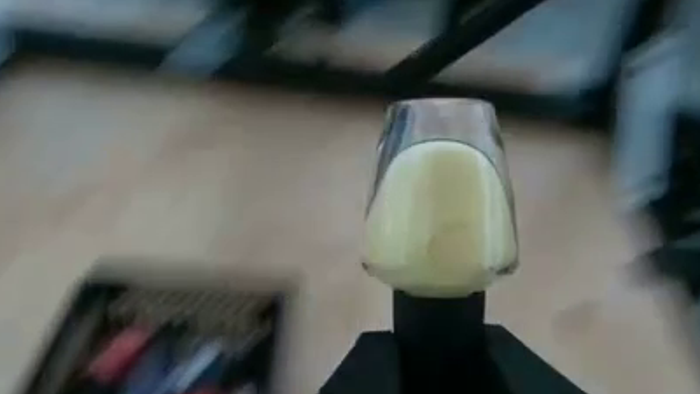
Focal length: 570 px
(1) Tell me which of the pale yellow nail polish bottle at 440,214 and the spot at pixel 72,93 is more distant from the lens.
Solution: the spot at pixel 72,93
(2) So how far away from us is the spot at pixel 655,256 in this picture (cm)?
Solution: around 44.2 cm
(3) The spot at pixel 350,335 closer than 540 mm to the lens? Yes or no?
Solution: yes
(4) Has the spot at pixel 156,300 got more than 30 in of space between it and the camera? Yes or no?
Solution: no
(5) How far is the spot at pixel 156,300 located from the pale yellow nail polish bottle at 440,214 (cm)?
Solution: around 27.2 cm
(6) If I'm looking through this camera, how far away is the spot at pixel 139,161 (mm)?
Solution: around 490 mm
